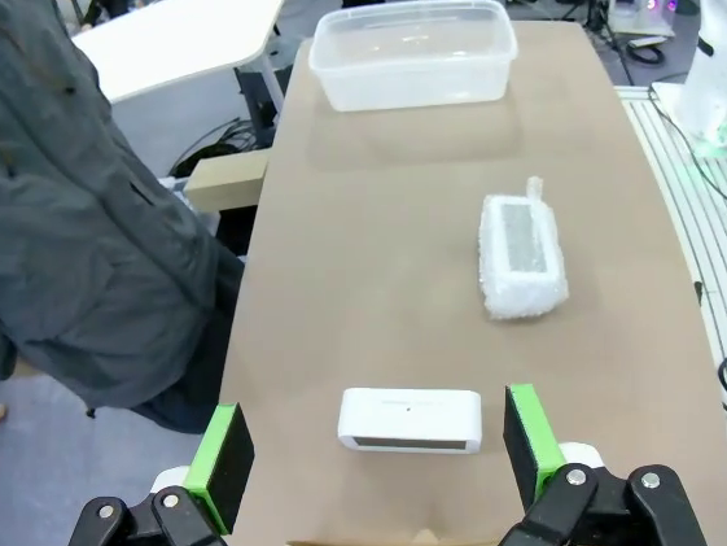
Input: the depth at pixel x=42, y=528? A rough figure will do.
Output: roughly 1.36m
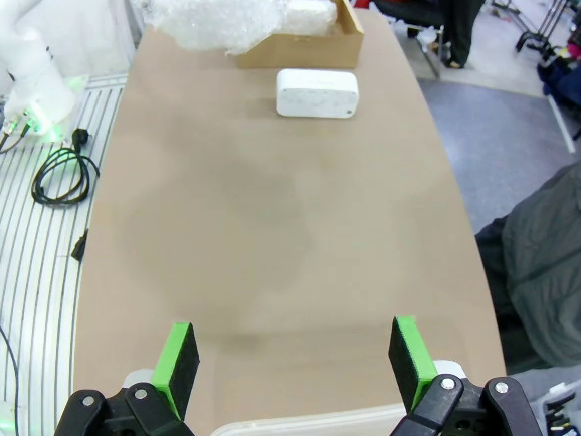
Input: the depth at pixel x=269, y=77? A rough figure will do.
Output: roughly 0.67m
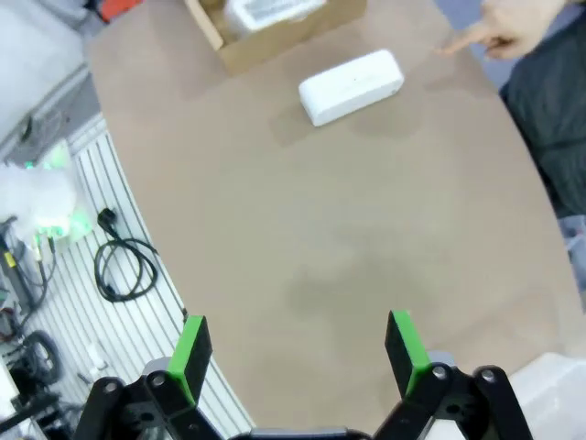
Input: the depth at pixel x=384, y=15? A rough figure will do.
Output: roughly 0.46m
